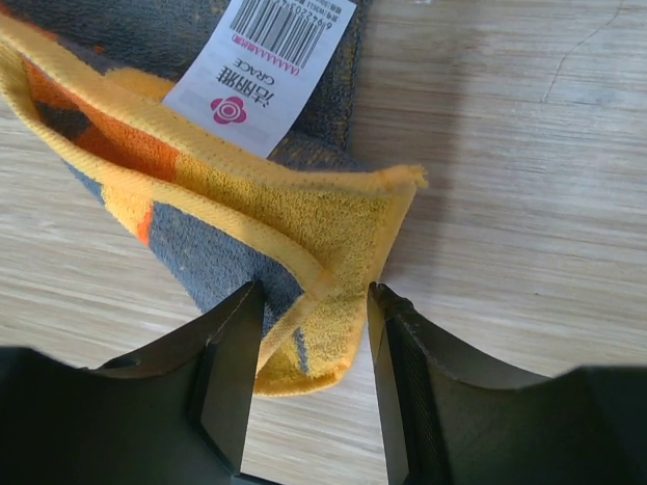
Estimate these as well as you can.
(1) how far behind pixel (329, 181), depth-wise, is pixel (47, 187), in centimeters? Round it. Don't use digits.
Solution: Eight centimetres
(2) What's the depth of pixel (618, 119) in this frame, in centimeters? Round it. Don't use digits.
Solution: Eleven centimetres
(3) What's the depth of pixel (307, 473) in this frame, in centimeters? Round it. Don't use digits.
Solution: Twenty-four centimetres
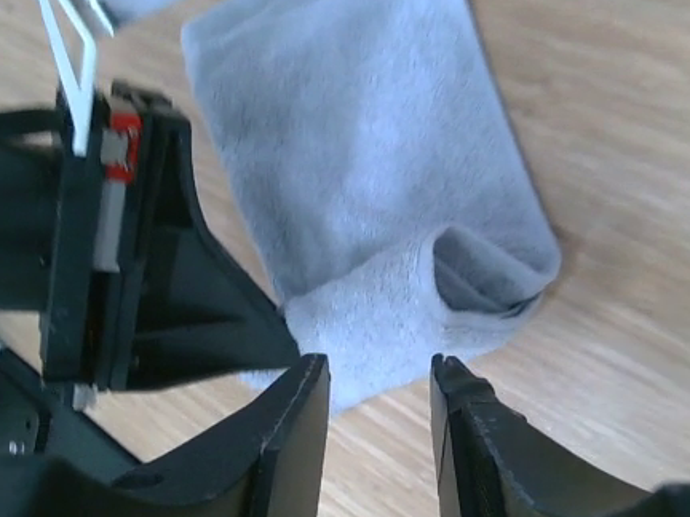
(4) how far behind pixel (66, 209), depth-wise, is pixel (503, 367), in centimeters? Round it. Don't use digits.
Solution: Eight centimetres
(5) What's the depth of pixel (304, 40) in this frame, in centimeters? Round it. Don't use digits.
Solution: Thirty centimetres
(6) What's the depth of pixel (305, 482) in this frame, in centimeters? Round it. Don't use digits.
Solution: Eleven centimetres
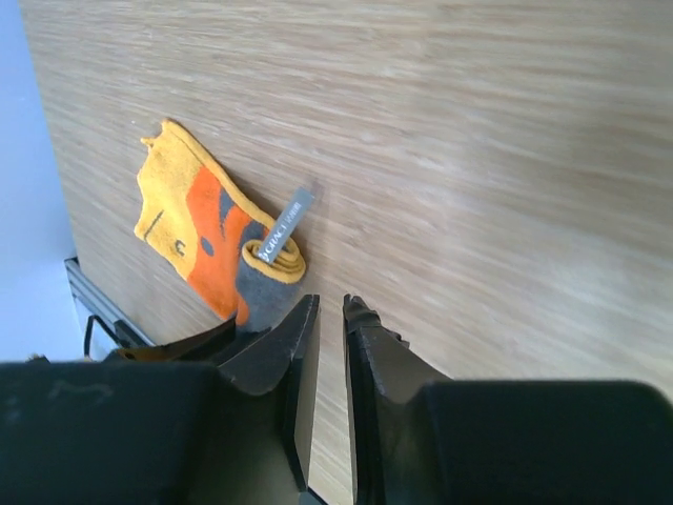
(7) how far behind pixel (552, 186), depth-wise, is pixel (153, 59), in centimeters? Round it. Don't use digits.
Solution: Eighteen centimetres
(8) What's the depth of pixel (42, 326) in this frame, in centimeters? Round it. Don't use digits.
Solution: Seventy-five centimetres
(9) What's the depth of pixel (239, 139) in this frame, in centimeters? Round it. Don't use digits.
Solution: Thirty-one centimetres
